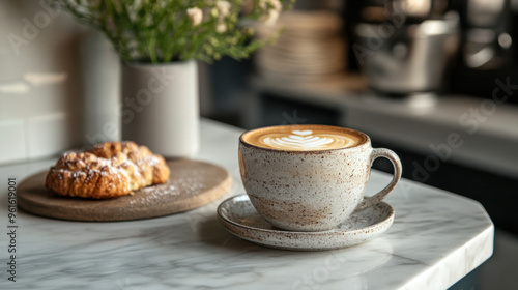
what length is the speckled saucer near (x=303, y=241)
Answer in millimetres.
145 mm
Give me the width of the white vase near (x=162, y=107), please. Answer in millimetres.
91 mm
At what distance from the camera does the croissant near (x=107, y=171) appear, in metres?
0.915 m
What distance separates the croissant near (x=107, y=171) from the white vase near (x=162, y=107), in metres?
0.195 m
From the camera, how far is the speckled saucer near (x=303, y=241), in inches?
31.7 in
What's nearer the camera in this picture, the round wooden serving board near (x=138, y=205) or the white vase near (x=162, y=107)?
the round wooden serving board
